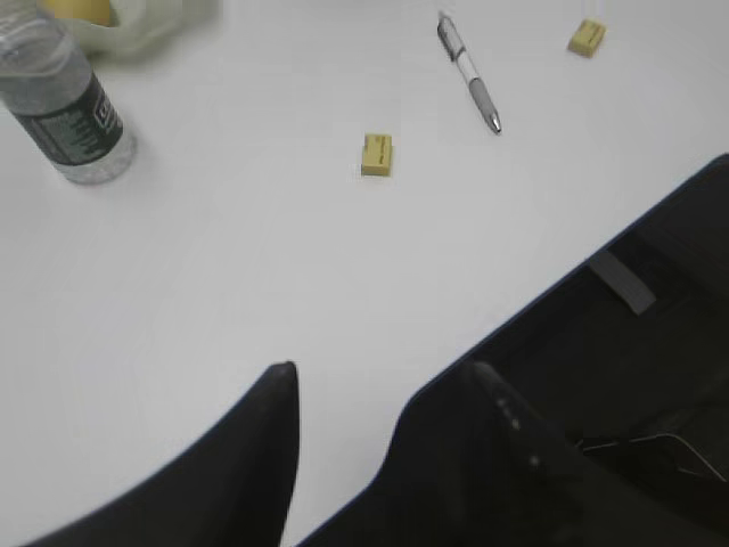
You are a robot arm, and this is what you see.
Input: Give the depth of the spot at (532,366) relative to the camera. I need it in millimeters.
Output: The depth is 1043 millimeters.
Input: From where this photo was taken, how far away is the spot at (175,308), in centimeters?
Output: Somewhere near 37 centimeters.
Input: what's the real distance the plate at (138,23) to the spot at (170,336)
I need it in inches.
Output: Approximately 11 inches.
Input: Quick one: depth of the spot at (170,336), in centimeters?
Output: Roughly 36 centimeters.
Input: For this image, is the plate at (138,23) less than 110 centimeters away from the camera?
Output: Yes
